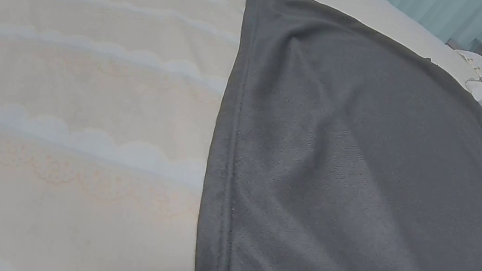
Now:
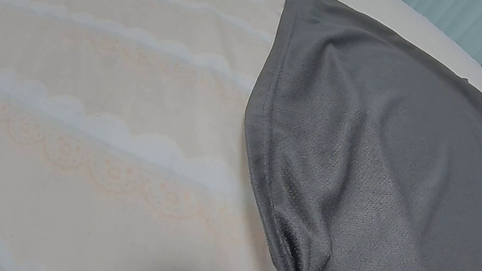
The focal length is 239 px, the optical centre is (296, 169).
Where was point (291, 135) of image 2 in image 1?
[264, 129]
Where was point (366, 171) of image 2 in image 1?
[338, 155]
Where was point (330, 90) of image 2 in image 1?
[297, 83]
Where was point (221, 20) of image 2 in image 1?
[186, 24]
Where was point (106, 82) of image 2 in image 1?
[84, 97]
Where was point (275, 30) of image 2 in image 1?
[239, 29]
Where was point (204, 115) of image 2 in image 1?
[181, 119]
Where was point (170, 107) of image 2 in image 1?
[148, 115]
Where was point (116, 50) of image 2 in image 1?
[89, 64]
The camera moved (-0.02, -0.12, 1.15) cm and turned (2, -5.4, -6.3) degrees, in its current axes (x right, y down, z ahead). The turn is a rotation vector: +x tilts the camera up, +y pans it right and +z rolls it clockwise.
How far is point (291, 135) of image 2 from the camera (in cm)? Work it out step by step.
Same point in image 1: (264, 129)
Lens distortion: small
Without the rotation = (264, 129) rotated by (-2, 5.4, 6.3) degrees = (291, 136)
Shift in y = 136 - 135 = 1 px, too small to triangulate
Depth by eye ≈ 14.0 cm
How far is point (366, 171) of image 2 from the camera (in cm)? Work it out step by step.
Same point in image 1: (338, 155)
Lens distortion: small
Without the rotation = (338, 155) rotated by (-2, 5.4, 6.3) degrees = (362, 169)
Shift in x = 362 - 366 = -4 px, too small to triangulate
Depth by eye ≈ 15.2 cm
